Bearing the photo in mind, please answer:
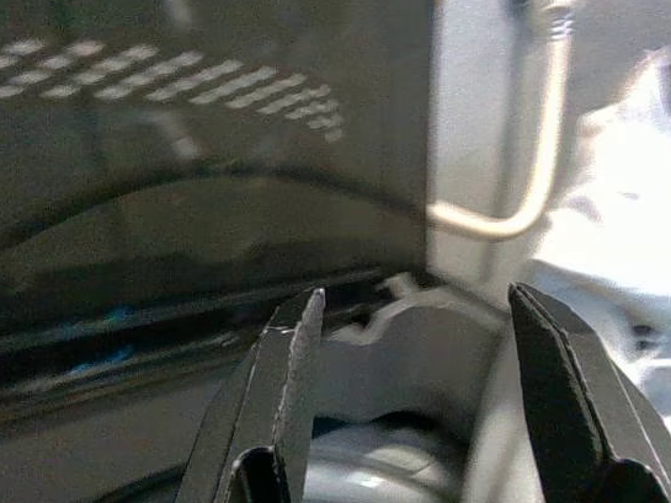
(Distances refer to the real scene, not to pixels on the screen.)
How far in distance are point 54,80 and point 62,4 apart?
0.110 feet

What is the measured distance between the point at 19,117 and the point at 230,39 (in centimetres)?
11.0

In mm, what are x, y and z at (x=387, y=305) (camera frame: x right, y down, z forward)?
(37, 38, 354)

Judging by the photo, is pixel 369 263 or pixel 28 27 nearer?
pixel 28 27

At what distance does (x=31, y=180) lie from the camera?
0.25 metres

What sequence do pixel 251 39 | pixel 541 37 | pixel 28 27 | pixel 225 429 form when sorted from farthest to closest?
pixel 541 37, pixel 251 39, pixel 28 27, pixel 225 429

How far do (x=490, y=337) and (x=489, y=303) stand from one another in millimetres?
33

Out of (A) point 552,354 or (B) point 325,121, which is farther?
(B) point 325,121

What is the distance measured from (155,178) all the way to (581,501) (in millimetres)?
262

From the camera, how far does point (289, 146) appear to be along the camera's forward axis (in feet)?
1.04

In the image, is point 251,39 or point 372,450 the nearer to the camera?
point 251,39

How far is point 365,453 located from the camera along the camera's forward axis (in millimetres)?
388

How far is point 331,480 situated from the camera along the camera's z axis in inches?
15.38

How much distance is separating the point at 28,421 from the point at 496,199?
0.58 metres

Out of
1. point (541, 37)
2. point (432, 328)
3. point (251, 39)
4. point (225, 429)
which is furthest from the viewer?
point (541, 37)

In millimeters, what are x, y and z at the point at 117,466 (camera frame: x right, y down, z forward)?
(-123, 122, 289)

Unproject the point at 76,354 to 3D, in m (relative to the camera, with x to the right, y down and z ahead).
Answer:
(-0.137, 0.055, 0.270)

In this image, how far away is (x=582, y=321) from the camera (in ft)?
0.28

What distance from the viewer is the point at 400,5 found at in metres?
0.32

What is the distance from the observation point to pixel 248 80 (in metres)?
0.28

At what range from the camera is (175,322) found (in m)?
0.30

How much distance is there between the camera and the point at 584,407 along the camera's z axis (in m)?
0.07

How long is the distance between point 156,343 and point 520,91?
1.751 ft
